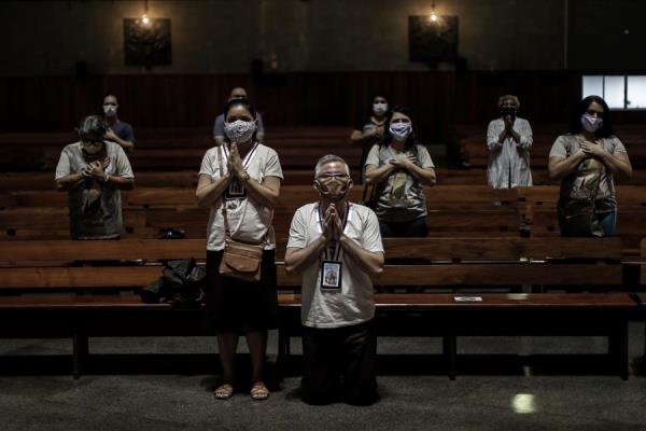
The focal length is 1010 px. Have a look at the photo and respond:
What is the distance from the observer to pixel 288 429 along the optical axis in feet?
16.8

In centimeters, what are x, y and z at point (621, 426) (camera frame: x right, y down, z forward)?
(151, 107, 513)

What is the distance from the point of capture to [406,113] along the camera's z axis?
6.71 metres

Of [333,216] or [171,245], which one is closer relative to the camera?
[333,216]

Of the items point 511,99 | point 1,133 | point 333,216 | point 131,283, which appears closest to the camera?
point 333,216

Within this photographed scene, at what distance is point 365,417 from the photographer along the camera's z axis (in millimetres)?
5270

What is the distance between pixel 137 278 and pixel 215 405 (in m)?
1.35

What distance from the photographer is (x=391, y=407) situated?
546 centimetres

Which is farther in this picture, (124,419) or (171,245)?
(171,245)

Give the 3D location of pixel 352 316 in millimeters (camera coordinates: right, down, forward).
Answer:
(160, 544, 5465)

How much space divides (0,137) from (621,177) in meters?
11.2

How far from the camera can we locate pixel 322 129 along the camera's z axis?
51.1 ft

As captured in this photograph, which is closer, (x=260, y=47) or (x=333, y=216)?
(x=333, y=216)

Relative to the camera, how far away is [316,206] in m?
5.62

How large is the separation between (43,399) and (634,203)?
556cm

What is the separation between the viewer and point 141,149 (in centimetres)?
1395

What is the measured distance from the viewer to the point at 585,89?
1764 centimetres

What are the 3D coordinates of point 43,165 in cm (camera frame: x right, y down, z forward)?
(-351, -63, 1270)

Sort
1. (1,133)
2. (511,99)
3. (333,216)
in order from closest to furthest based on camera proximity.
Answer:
(333,216), (511,99), (1,133)

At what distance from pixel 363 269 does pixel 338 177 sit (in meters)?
0.52

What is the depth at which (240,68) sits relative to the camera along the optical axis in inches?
706

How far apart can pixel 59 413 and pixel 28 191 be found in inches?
203

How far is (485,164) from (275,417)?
7897 mm
